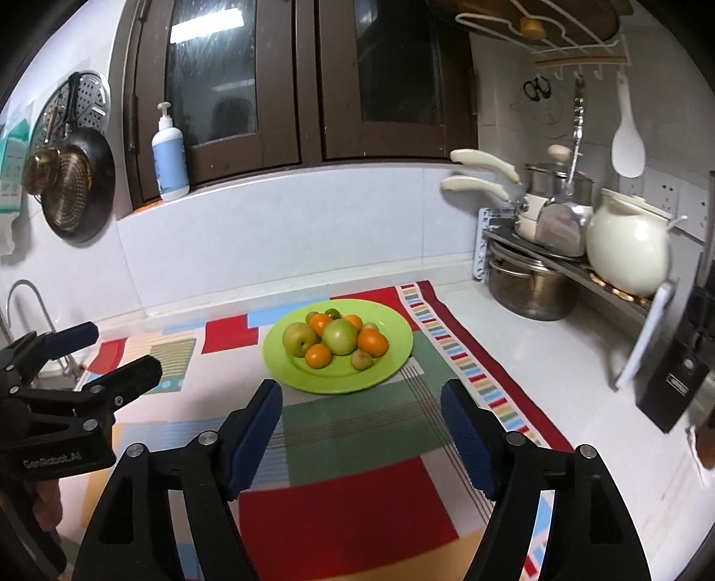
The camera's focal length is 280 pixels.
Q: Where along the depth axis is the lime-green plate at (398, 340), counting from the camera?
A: The lime-green plate at (398, 340) appears at a camera distance of 15.5 inches.
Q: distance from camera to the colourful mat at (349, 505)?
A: In camera coordinates, the colourful mat at (349, 505) has a depth of 8.0 inches.
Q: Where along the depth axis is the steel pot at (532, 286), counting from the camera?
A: The z-distance from the camera to the steel pot at (532, 286) is 16.3 inches.
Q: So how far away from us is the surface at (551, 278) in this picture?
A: The distance between the lens and the surface at (551, 278) is 15.3 inches.
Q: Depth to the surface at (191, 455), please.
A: The range from the camera to the surface at (191, 455) is 2.4 inches.
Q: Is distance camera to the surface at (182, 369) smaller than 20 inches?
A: Yes.
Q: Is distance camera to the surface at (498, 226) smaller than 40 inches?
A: Yes.
